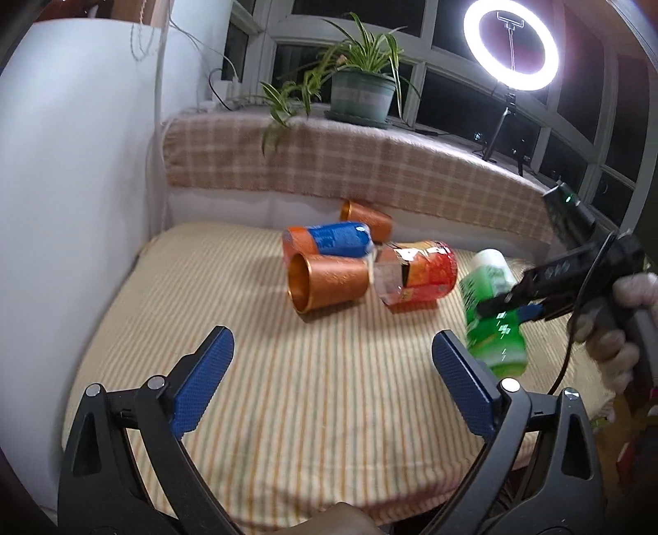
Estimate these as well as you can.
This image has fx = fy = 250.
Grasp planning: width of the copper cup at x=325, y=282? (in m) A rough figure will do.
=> 0.06 metres
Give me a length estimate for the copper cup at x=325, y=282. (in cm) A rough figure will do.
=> 10 centimetres
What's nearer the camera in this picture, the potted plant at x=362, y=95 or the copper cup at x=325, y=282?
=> The copper cup
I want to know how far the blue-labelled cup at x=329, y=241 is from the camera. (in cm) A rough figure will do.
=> 34 centimetres
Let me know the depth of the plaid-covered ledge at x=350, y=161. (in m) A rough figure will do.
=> 0.41 metres
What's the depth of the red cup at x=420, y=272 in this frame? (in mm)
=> 295 millimetres
